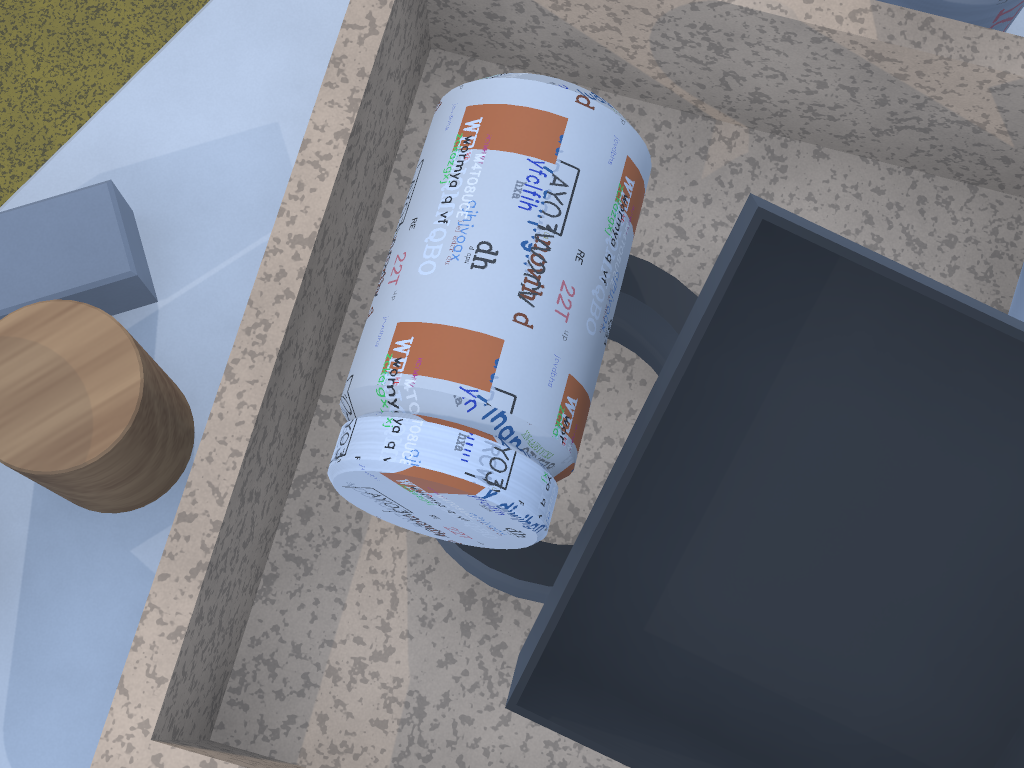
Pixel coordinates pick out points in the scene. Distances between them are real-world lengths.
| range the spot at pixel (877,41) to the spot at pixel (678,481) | 139 millimeters |
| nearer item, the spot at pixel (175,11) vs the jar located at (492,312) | the jar located at (492,312) |
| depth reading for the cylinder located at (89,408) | 371 millimeters |
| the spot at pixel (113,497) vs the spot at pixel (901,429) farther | the spot at pixel (113,497) |
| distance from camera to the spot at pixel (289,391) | 392 millimeters |
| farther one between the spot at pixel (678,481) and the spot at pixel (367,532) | the spot at pixel (367,532) |
